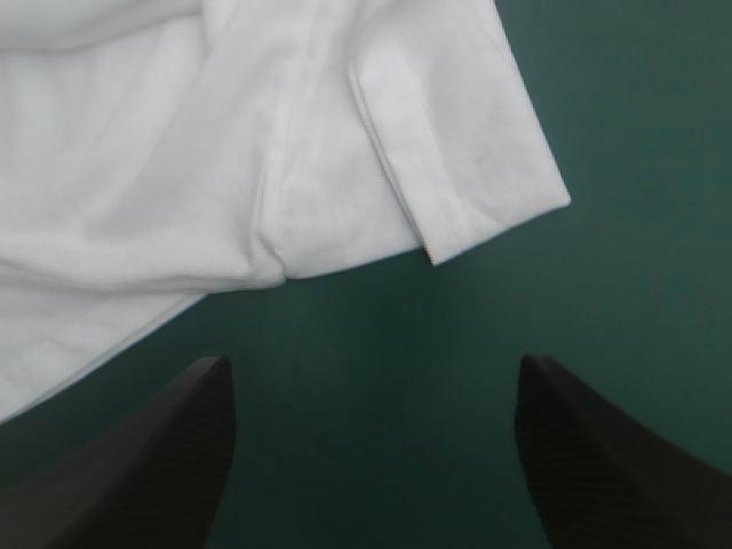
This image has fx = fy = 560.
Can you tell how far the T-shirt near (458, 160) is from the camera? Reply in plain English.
The distance between the camera and the T-shirt near (458, 160) comes out to 9.7 in.

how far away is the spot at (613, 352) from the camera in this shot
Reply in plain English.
The distance from the camera to the spot at (613, 352) is 9.9 in.

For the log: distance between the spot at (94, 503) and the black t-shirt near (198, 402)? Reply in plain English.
I don't see the black t-shirt anywhere in the frame.

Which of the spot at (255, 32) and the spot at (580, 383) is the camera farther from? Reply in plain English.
Of the spot at (255, 32) and the spot at (580, 383), the one with the larger depth is the spot at (255, 32).

